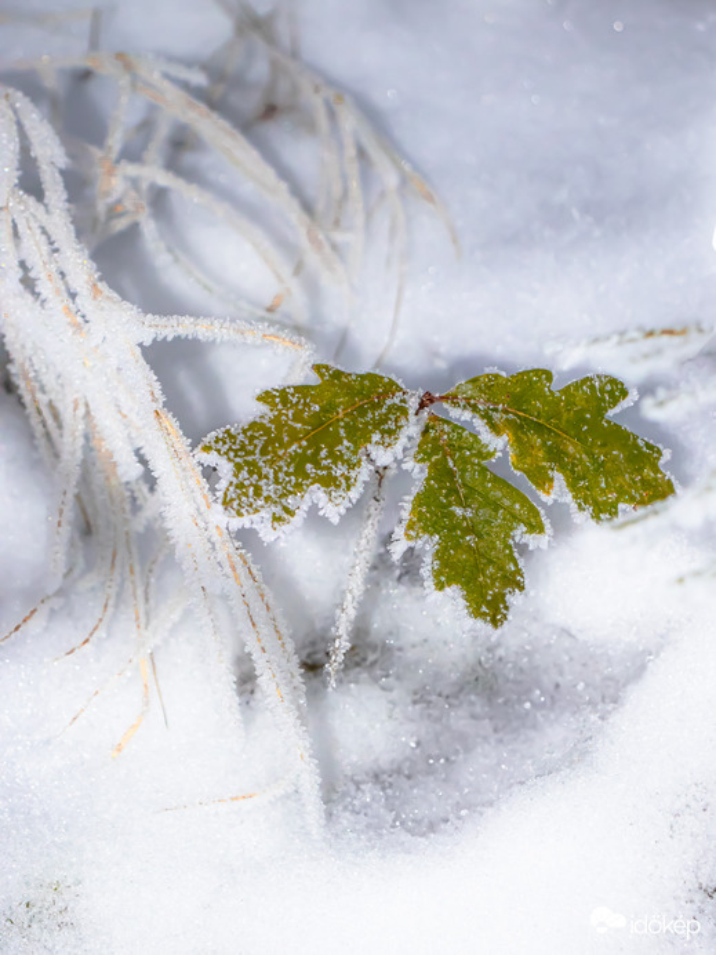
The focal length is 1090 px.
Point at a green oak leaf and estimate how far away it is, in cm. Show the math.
Location: (567, 438)
Endpoints: (462, 382), (667, 496)
Size in pixels = √((667 − 462)² + (496 − 382)²) = 235 px
True size ≈ 4.1 cm
Depth = focal length × true size ÷ size in pixels = 1090 × 4.1 ÷ 235 = 19.0 cm
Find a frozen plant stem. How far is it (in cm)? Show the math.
Location: (358, 576)
Endpoints: (330, 686), (385, 468)
Size in pixels = √((385 − 330)² + (686 − 468)²) = 225 px
True size ≈ 4.1 cm
Depth = focal length × true size ÷ size in pixels = 1090 × 4.1 ÷ 225 = 19.9 cm
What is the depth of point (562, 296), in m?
0.21
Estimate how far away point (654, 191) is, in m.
0.21
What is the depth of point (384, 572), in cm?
21.0
